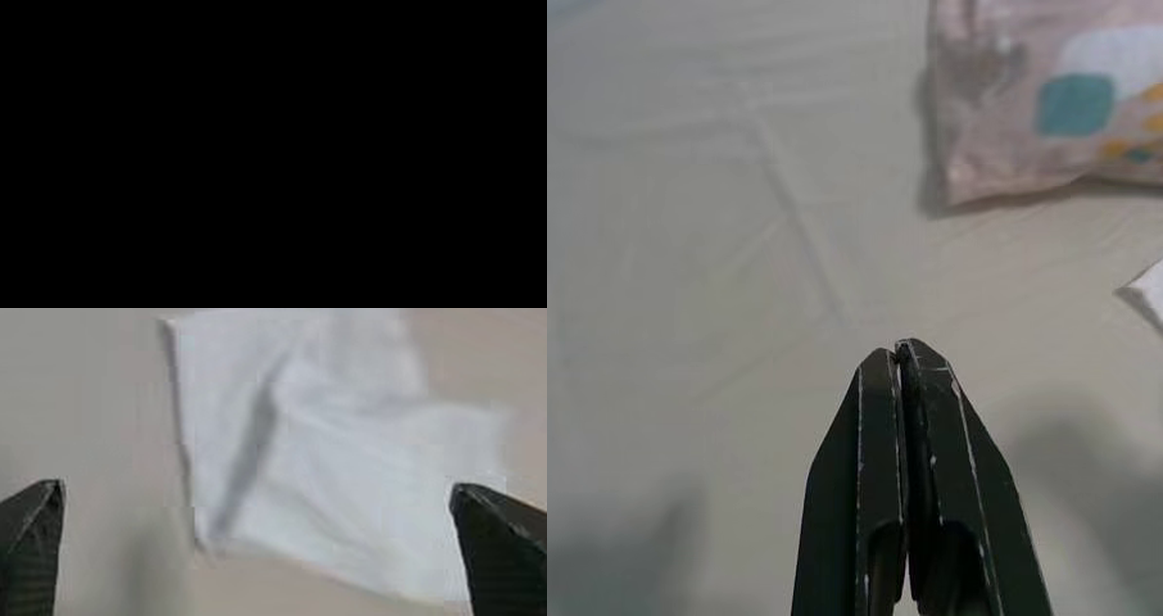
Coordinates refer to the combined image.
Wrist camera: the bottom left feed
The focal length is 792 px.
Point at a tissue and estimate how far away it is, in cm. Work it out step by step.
Location: (321, 443)
Endpoints: (182, 447), (501, 447)
Apparent size = 501 - 182 = 319 px
Real size ≈ 12.0 cm
Depth = focal length × real size / apparent size = 792 × 12.0 / 319 = 29.8 cm
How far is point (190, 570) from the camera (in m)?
0.294
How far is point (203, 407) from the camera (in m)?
0.311
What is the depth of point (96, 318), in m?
0.336
